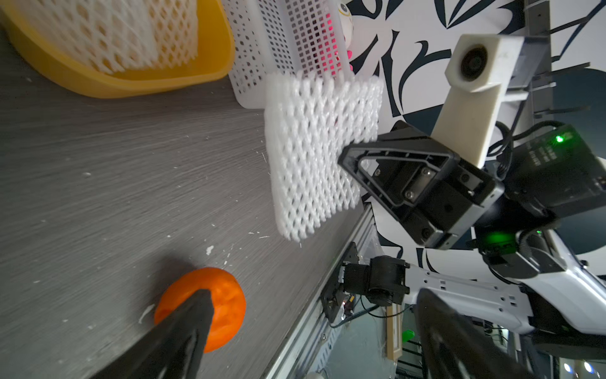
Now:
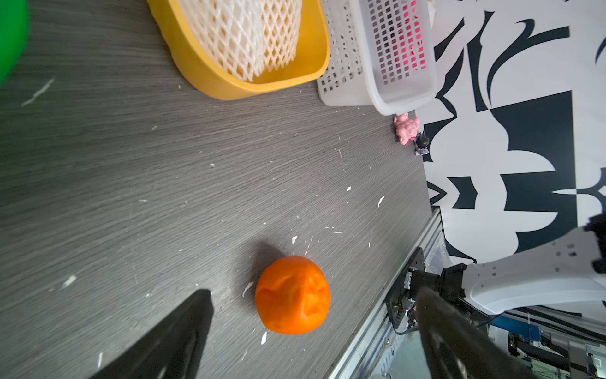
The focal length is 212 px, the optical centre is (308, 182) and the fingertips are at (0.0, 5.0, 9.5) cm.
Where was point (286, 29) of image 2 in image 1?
[185, 24]
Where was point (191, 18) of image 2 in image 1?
out of view
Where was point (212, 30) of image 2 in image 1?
[56, 12]
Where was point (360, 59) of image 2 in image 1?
[264, 62]
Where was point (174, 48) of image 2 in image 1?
[10, 32]
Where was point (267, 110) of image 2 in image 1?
[168, 111]
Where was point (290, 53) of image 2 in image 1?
[192, 50]
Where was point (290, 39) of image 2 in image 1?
[191, 35]
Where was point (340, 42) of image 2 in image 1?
[246, 43]
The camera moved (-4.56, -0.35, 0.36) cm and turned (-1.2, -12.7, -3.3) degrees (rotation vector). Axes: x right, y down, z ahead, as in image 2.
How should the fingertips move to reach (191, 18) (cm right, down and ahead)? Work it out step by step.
Match in image 1: out of view, so can't triangulate
Depth: about 14.1 cm
Right of the camera: about -7.8 cm
Down from the camera: about -10.2 cm
From the fingertips = (right, down, depth) - fingertips = (-7.8, -10.2, 14.1) - (0.0, 5.0, 9.5) = (-7.8, -15.2, 4.6) cm
Between the fingers? no
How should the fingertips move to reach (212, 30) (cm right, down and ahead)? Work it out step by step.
Match in image 1: (56, 12)
Lens distortion: small
Without the rotation = (56, 12) rotated by (1.2, 12.7, 3.3) degrees = (152, 27)
Parallax in x = 152 - 212 = -60 px
Pixels from centre = 152 - 308 = -156 px
Depth = (focal length * move right - pixels from centre * move ahead) / parallax = (212 * (-4.56) - (-156) * 0.36) / (-60) = (-966.72 - (-56.16)) / (-60) = -910.56 / (-60) = 15.2 cm
Right of the camera: about -6.9 cm
Down from the camera: about -10.2 cm
From the fingertips = (right, down, depth) - fingertips = (-6.9, -10.2, 15.2) - (0.0, 5.0, 9.5) = (-6.9, -15.2, 5.7) cm
Between the fingers? no
